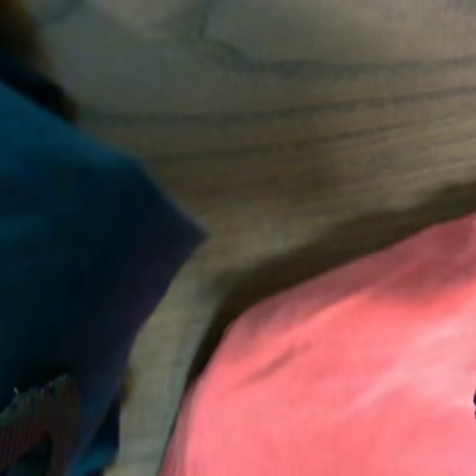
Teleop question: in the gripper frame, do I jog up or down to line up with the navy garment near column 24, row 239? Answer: Shift up.
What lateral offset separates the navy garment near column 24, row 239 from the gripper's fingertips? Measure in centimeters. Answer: Around 5.4 cm to the left.
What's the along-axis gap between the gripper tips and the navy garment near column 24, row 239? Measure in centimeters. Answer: I'd say 1.2 cm.
